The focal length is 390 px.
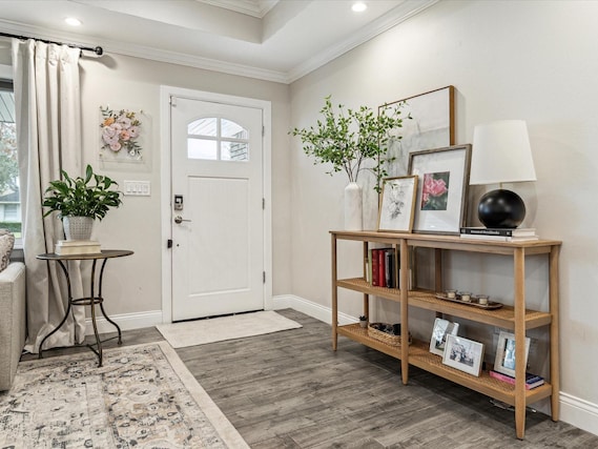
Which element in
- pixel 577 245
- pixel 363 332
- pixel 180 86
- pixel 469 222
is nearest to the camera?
pixel 577 245

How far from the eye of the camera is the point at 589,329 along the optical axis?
1867 millimetres

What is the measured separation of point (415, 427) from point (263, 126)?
10.1 feet

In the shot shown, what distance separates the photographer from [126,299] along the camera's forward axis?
11.2 feet

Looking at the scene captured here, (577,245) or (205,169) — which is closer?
(577,245)

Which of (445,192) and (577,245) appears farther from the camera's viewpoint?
(445,192)

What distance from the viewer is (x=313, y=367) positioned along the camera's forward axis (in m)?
2.60

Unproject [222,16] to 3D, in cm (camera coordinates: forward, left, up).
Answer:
(321, 64, 173)

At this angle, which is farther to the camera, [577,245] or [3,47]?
[3,47]

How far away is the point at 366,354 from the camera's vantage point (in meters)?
2.84

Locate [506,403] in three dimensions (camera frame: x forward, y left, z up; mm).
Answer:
(1964, -1025, -886)

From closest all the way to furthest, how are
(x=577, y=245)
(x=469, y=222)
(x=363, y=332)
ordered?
1. (x=577, y=245)
2. (x=469, y=222)
3. (x=363, y=332)

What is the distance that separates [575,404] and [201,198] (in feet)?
10.2

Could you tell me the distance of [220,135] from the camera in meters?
3.82

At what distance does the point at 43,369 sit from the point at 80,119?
192cm

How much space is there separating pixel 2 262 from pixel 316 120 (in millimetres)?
2785

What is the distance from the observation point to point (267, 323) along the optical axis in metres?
3.62

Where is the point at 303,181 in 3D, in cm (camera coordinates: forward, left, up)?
(400, -4, 44)

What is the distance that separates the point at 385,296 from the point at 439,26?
178 cm

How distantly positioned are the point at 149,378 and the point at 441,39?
283cm

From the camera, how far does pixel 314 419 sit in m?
1.95

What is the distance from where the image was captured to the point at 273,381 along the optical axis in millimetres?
2387

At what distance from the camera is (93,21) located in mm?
2929
